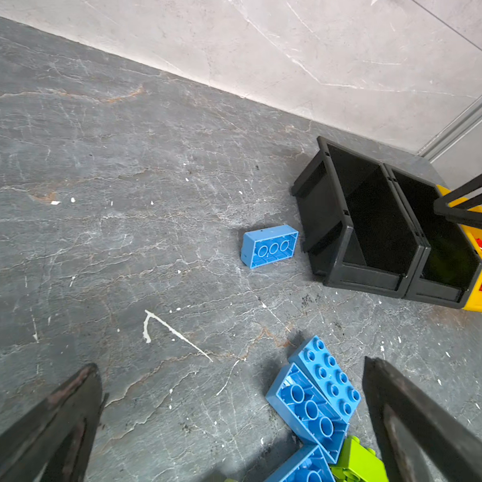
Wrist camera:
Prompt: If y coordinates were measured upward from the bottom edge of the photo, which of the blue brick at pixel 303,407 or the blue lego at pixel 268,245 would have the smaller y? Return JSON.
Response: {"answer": "the blue brick"}

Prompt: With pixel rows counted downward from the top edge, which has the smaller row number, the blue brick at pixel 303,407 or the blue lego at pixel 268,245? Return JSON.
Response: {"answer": "the blue lego"}

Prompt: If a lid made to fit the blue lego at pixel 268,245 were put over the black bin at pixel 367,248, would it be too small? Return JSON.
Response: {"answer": "yes"}

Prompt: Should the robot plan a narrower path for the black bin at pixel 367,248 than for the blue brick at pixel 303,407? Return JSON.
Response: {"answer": "no"}

